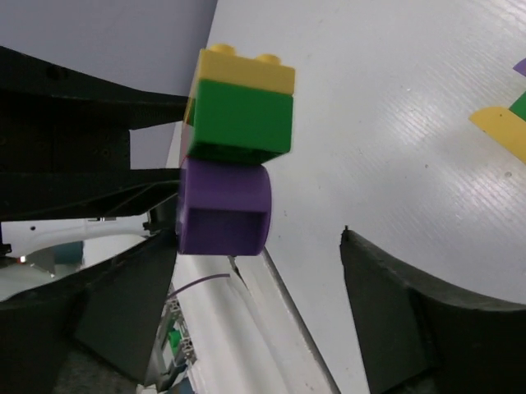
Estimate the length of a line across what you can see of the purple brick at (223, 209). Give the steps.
Physical size: about 3.5 cm
Edge pixels: (221, 254), (227, 163)
Size in pixels = sqrt((227 - 221)^2 + (254 - 163)^2) = 91 px
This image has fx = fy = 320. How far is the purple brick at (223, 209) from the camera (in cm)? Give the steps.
Distance from the camera = focal length * physical size / size in pixels = 320 * 3.5 / 91 = 12.3 cm
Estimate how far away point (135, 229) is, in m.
0.505
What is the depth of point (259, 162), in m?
0.123
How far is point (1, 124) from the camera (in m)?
0.153
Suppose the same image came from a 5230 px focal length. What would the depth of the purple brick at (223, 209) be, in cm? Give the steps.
Distance from the camera = focal length * physical size / size in pixels = 5230 * 3.5 / 91 = 201.2 cm
